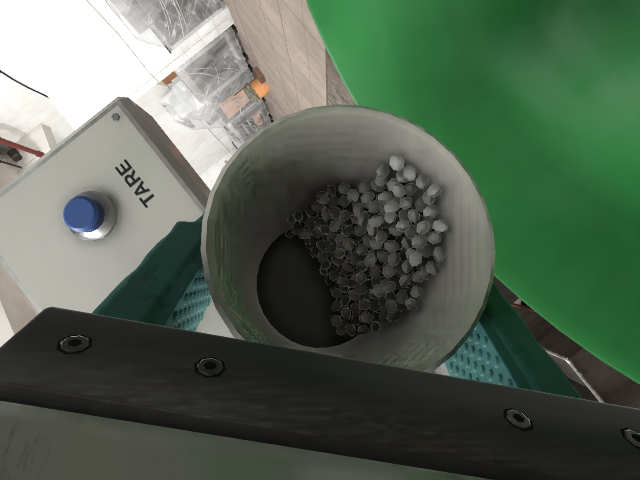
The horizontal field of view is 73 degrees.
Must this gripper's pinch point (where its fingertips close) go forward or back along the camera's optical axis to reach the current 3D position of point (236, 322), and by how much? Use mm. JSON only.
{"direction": "back", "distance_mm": 73}

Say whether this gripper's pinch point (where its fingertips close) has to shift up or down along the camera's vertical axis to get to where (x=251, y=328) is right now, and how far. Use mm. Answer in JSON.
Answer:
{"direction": "down", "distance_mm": 26}

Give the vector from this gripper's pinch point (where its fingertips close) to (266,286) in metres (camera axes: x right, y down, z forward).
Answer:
(-0.031, 0.022, 0.021)

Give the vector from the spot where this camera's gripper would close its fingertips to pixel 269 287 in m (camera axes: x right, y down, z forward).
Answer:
(-0.029, 0.022, 0.021)

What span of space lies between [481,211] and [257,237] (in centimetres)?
9.4

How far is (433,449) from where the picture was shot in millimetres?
61

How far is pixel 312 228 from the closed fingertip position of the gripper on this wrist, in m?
0.014

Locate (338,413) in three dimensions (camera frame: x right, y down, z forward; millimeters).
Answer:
(3, 26, 63)

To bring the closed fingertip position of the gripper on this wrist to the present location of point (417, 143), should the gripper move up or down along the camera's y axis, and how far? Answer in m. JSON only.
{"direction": "up", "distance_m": 0.031}

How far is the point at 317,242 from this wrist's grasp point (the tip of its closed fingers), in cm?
0.6

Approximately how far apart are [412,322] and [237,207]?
75 millimetres

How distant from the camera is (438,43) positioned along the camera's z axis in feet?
0.686

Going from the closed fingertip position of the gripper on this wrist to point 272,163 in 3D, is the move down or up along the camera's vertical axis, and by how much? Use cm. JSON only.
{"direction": "up", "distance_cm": 2.6}

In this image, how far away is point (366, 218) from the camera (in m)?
0.163

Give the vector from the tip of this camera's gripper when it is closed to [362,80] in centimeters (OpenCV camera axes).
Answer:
(1.7, -8.1, 2.9)

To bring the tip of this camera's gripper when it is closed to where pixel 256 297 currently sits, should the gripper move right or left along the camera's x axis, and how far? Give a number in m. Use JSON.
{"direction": "left", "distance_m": 0.034}

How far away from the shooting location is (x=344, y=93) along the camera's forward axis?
4.055m

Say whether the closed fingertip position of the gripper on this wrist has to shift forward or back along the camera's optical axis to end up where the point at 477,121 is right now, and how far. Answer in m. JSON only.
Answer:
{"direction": "forward", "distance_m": 0.038}

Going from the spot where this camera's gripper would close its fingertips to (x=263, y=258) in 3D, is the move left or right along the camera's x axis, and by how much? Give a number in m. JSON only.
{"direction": "left", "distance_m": 0.032}

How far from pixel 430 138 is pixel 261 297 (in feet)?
0.372
